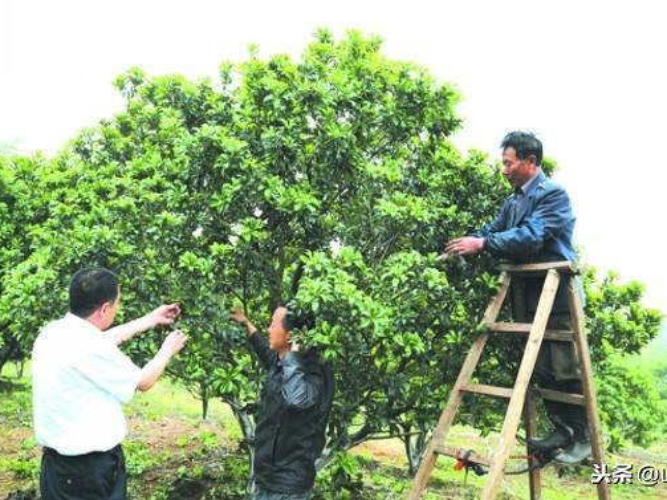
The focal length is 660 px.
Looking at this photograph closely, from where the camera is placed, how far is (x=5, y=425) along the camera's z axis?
14.6 m

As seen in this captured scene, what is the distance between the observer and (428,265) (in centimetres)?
600

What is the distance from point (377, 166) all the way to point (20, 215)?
10.9 metres

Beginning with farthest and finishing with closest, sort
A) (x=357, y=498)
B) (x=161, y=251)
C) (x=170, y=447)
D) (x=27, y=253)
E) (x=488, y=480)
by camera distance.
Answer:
1. (x=27, y=253)
2. (x=170, y=447)
3. (x=357, y=498)
4. (x=161, y=251)
5. (x=488, y=480)

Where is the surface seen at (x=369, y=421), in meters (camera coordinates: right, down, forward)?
(0.38, 1.80, 6.93)

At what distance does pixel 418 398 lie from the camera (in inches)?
274

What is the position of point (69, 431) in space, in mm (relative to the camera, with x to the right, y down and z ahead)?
(-1744, 1201, 4405)

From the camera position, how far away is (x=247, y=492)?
7.75 metres

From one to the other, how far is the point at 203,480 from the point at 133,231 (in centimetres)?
432

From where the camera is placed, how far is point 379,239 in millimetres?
6611

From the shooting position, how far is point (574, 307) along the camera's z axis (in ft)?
19.3

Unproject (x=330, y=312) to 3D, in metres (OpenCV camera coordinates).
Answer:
(-0.02, 0.51, 5.41)

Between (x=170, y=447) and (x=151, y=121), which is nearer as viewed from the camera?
(x=151, y=121)

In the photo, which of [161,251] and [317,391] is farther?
[161,251]

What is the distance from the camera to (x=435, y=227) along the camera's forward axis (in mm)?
6410

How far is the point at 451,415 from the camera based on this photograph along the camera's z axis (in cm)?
604

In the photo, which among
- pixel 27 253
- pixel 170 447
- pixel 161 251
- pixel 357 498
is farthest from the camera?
pixel 27 253

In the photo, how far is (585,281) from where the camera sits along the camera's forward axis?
26.3ft

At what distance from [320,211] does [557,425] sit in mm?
3142

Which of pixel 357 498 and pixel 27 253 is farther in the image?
pixel 27 253

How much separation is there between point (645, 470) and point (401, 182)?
4233 mm

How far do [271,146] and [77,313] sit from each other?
255 cm

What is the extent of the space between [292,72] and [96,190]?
9.60 feet
